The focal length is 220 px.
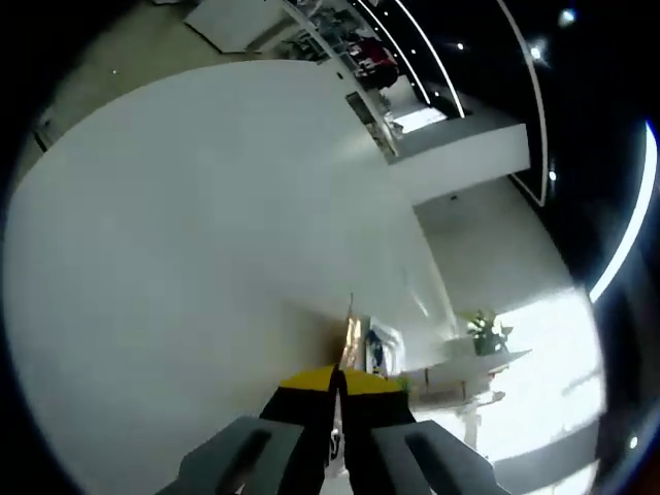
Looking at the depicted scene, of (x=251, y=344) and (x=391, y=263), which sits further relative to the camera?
(x=391, y=263)

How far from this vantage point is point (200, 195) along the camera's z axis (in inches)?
3.86

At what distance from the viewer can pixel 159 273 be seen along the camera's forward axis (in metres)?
0.071

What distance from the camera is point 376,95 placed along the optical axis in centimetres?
232.2

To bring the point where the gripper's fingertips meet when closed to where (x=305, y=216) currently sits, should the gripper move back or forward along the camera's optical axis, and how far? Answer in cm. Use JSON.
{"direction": "forward", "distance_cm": 5.8}

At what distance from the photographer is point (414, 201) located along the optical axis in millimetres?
2616

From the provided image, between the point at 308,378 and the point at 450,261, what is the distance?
2934 mm

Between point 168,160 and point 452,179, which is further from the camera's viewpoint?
point 452,179

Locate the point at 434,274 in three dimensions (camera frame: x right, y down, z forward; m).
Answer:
(0.471, 0.027, 1.018)

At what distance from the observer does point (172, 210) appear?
0.267ft

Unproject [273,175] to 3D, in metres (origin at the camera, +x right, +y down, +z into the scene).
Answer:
(-0.054, -0.075, 0.159)

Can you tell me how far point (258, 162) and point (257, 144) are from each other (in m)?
0.020

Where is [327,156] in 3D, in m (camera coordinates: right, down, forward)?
(-0.017, -0.154, 0.269)

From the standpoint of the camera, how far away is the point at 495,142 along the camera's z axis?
5.707 ft

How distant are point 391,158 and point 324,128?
2.391 meters

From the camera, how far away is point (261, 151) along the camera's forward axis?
0.153 m

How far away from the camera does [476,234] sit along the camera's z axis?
2.548 metres

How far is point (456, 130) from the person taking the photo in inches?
77.10

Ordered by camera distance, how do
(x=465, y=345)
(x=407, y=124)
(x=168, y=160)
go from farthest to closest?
(x=407, y=124)
(x=465, y=345)
(x=168, y=160)

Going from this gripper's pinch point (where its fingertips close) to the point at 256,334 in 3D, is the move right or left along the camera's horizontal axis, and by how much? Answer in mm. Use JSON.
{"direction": "left", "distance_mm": 42}

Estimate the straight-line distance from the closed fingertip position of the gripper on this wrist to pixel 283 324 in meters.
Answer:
0.036

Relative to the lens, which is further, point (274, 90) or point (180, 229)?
point (274, 90)

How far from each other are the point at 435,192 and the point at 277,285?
2.809 metres

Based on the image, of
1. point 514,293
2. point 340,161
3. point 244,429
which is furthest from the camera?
point 514,293

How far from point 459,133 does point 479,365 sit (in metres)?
2.704

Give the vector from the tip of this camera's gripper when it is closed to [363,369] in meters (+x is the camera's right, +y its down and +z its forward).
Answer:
(0.023, 0.039, 0.056)

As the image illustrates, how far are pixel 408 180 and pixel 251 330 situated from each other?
8.788ft
